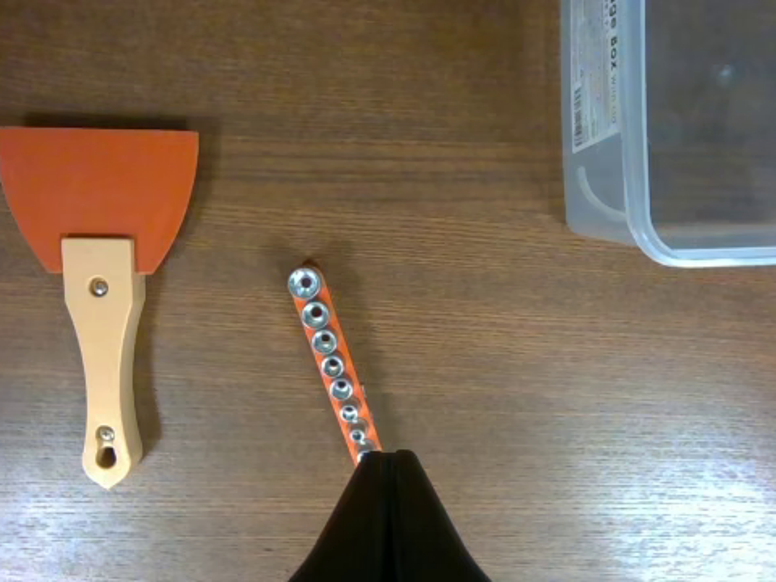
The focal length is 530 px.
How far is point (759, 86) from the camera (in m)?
0.276
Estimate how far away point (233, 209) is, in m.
0.273
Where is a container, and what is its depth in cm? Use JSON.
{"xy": [736, 99], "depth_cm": 27.6}
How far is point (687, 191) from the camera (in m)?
0.281
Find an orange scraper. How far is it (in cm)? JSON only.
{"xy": [96, 183], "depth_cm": 25.6}
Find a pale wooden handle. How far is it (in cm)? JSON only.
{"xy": [104, 282], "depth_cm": 26.0}
